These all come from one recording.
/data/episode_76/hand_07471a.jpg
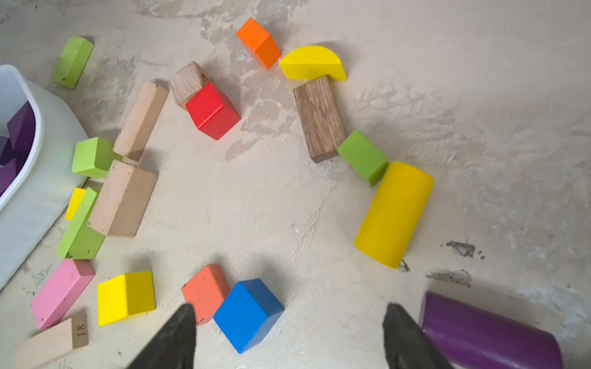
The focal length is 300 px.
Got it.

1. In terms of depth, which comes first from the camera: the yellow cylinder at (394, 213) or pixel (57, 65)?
The yellow cylinder at (394, 213)
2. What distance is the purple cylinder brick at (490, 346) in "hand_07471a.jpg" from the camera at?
Around 15.9 cm
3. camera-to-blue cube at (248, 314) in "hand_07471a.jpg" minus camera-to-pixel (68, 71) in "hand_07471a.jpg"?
Around -14.9 cm
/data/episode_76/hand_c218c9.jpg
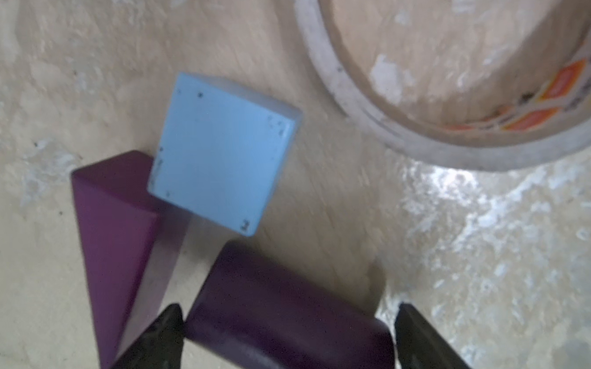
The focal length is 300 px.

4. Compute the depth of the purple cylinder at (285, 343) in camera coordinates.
Around 9.2 cm
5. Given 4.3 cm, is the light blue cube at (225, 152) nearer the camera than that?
No
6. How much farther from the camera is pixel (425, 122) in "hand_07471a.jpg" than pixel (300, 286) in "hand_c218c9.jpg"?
11.4 cm
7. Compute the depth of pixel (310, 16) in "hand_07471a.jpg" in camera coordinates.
Around 26.5 cm
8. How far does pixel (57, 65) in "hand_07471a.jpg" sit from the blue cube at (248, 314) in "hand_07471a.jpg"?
Around 38.3 cm
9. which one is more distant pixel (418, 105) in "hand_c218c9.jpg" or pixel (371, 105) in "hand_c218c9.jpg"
Pixel (418, 105) in "hand_c218c9.jpg"
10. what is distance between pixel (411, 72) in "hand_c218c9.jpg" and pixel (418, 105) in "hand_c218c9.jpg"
Around 1.0 cm
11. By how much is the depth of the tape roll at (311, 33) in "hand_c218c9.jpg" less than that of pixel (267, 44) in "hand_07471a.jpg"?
17.9 cm
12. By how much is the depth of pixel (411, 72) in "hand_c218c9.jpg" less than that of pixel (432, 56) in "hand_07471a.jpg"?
13.4 cm
